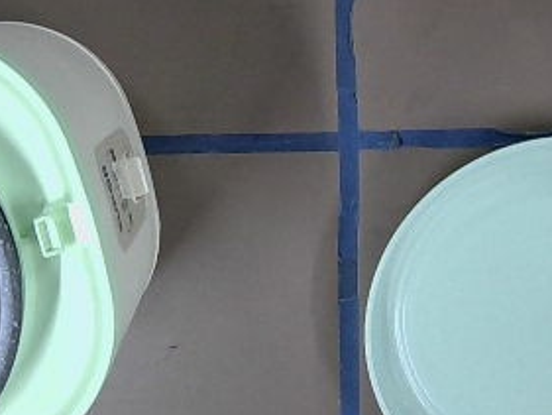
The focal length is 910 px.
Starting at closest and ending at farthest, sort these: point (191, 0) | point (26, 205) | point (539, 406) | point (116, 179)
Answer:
point (26, 205)
point (116, 179)
point (191, 0)
point (539, 406)

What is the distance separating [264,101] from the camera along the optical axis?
0.458 m

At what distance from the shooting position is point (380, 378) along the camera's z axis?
46.8 cm

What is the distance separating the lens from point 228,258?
47.9 centimetres

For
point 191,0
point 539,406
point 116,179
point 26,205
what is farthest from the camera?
point 539,406

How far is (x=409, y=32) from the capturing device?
446 millimetres

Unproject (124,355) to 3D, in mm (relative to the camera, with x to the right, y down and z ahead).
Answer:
(-80, 78, 495)

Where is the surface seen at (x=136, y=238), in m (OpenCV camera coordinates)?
(-0.057, 0.013, 0.376)

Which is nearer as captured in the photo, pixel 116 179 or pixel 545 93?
pixel 116 179

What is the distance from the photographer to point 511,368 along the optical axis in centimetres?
47.8

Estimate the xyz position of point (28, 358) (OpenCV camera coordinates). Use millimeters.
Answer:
(-80, 49, 301)

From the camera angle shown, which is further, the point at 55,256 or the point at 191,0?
the point at 191,0

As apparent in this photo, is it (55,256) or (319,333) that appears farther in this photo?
(319,333)

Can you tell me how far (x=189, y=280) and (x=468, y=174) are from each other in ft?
0.509

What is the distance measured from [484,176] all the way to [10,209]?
24.3 centimetres

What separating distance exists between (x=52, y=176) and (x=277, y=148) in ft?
0.603

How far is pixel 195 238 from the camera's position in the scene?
18.79 inches

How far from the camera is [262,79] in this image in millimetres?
455

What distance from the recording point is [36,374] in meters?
0.304

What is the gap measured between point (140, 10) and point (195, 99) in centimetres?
5.2

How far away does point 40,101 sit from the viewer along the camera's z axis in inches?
11.87

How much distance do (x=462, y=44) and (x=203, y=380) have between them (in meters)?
0.223

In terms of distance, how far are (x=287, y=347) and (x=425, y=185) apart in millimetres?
113
